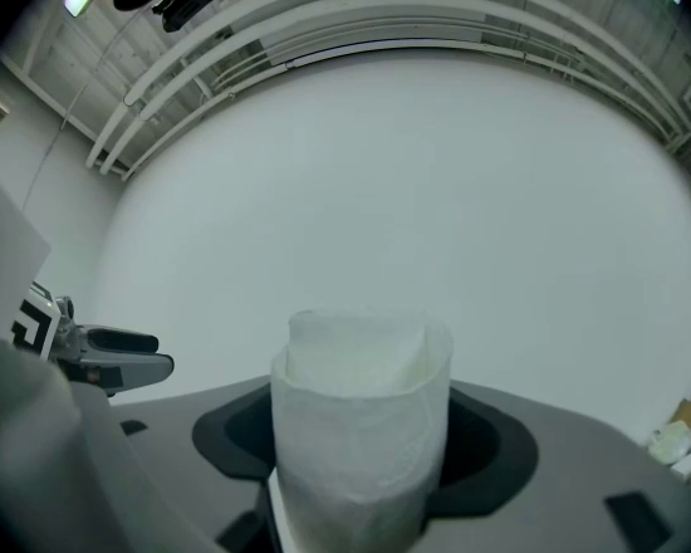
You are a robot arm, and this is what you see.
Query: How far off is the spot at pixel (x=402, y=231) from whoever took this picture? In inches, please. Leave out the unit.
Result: 13.7
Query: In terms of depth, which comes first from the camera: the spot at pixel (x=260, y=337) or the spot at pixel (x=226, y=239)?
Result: spot at pixel (x=260, y=337)
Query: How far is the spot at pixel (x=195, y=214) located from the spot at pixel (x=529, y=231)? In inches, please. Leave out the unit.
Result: 37.5
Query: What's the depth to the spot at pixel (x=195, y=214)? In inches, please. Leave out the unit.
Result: 22.0
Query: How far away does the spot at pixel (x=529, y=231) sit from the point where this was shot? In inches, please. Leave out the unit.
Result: 11.4
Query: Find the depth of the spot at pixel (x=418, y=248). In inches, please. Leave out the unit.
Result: 13.0
